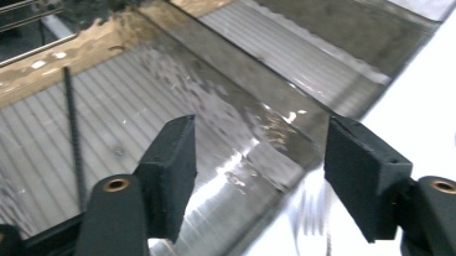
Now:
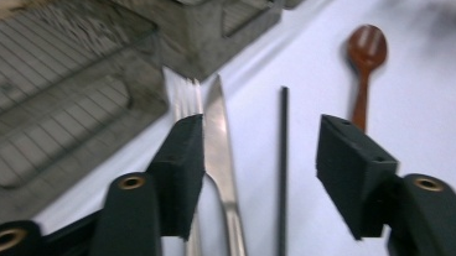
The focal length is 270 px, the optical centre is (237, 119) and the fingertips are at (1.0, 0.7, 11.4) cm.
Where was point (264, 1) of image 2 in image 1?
[386, 76]
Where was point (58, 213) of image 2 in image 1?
out of view
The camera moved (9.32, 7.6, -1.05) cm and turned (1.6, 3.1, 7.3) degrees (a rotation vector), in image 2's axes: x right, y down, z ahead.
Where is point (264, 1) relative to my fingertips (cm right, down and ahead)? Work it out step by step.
Match in image 1: (386, 76)
Lens distortion: small
Corrected for the turn = (386, 76) rotated by (-1.6, -3.1, -7.3) degrees = (361, 68)
Parallax in x = 361 - 264 = 97 px
Pixels from centre = 361 - 237 = 124 px
Depth = (focal length * move right - pixels from centre * move ahead) / parallax = (270 * 9.32 - 124 * (-1.05)) / 97 = (2516.4 - (-130.2)) / 97 = 2646.6 / 97 = 27.3 cm
Right of the camera = (x - centre x) * depth / focal length = (264 - 237) * 27.3 / 270 = 2.7 cm
Down from the camera = (y - centre y) * depth / focal length = (1 - 119) * 27.3 / 270 = -11.9 cm
From the fingertips = (right, down, depth) - fingertips = (2.7, -11.9, 27.3) - (1.0, 0.7, 11.4) = (1.7, -12.6, 15.9) cm
Would the fingertips close on that exact spot? no
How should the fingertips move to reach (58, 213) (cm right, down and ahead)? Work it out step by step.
Match in image 1: out of view, so can't triangulate
Depth by eye ~ 17.0 cm
Right of the camera ~ -11.4 cm
Down from the camera ~ 6.0 cm
From the fingertips = (right, down, depth) - fingertips = (-11.4, 6.0, 17.0) - (1.0, 0.7, 11.4) = (-12.4, 5.3, 5.6) cm
Would the fingertips close on that exact spot? no
